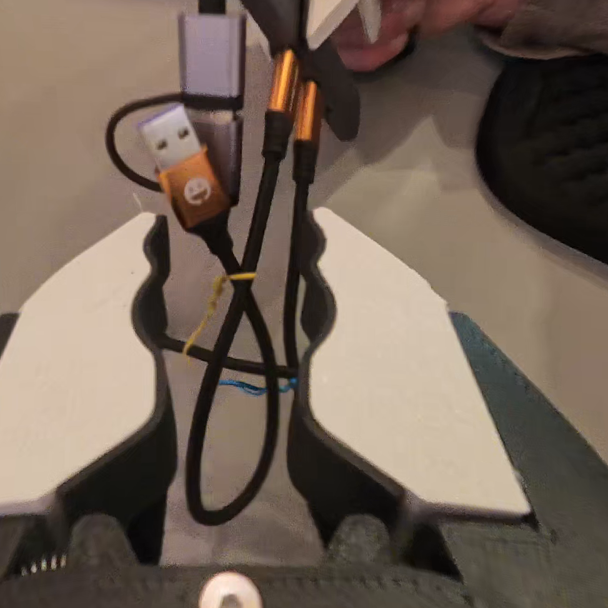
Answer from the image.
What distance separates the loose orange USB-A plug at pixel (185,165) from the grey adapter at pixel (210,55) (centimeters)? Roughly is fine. 3 cm
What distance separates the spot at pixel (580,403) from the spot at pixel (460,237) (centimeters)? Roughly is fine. 10 cm
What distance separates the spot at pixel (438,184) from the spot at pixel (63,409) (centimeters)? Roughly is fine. 25 cm
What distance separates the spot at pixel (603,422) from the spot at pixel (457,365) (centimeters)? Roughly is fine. 22 cm
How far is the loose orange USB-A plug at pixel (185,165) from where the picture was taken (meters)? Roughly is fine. 0.11 m
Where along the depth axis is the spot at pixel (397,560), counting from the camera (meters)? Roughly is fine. 0.07 m
